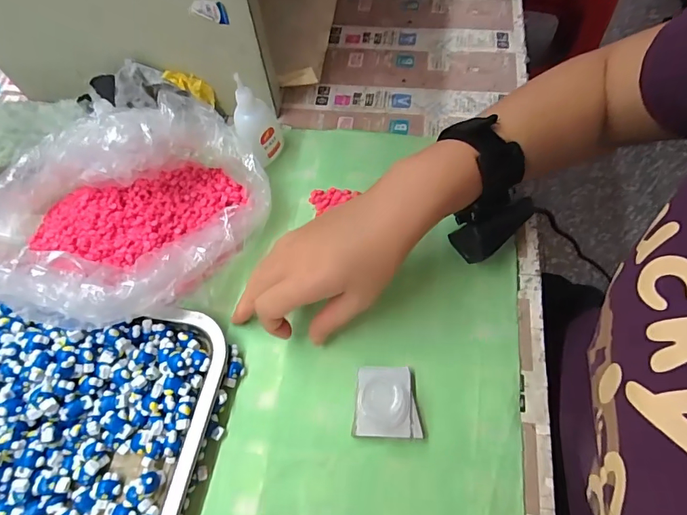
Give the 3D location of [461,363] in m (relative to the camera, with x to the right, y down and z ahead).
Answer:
(0.091, 0.082, 0.335)

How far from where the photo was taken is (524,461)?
0.992ft

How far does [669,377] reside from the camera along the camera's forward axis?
0.189 meters

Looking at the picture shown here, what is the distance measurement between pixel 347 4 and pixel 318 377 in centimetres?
43.3

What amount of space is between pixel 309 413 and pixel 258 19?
361 millimetres

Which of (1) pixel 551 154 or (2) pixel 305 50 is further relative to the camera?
(2) pixel 305 50

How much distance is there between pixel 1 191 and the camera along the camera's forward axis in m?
0.374

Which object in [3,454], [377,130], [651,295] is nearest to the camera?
[651,295]

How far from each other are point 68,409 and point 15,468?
0.050 m

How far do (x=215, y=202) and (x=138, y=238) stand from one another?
0.235 feet

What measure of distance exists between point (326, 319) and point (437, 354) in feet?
0.309

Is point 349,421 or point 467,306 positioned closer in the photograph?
point 349,421

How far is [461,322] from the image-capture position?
1.145 feet

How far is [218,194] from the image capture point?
0.395 meters

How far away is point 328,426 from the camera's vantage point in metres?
0.318

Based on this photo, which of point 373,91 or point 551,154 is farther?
point 373,91

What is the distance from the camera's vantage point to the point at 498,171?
1.020 feet

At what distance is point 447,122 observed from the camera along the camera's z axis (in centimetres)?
42.8

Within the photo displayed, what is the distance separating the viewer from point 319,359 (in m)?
0.339

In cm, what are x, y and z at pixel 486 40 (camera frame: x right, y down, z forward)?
(15.4, -23.3, 46.5)

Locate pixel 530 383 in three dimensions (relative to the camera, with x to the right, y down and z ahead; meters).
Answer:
(0.140, 0.095, 0.324)

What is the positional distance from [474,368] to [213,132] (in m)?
0.295

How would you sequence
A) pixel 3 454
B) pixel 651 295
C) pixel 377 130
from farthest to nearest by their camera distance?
1. pixel 377 130
2. pixel 3 454
3. pixel 651 295
